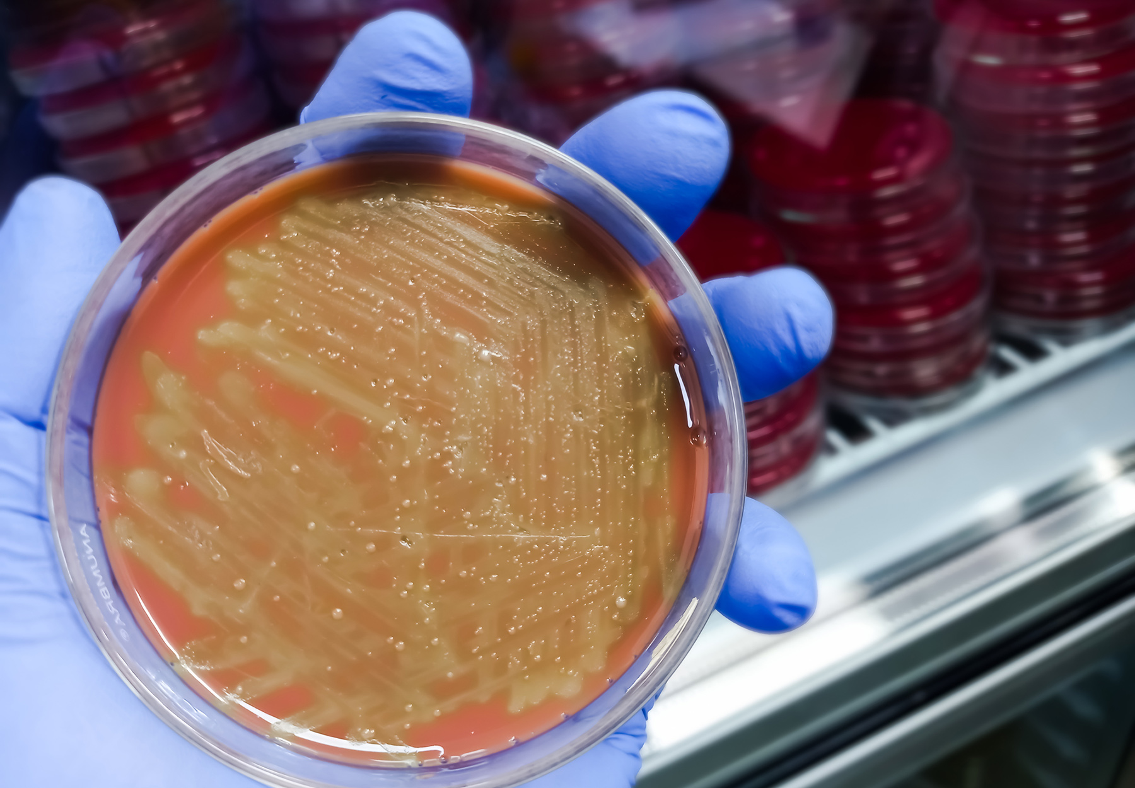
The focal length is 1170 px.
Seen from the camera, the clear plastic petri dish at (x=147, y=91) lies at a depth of 0.480 m.
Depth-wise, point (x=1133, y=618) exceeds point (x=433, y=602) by 0.205 m.
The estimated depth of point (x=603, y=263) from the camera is 0.391 m.
